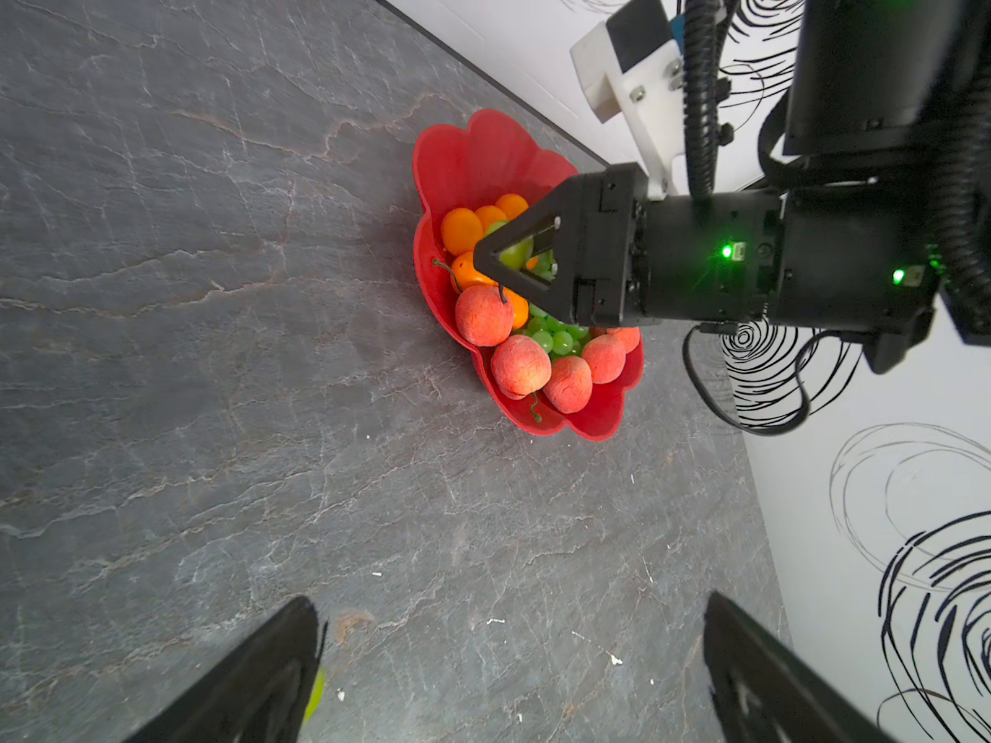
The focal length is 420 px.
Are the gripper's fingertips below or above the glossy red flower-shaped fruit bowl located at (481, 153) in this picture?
below
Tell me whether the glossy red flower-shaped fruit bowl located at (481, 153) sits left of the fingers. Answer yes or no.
yes
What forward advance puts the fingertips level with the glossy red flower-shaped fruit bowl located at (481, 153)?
304 millimeters
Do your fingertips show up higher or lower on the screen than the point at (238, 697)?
higher
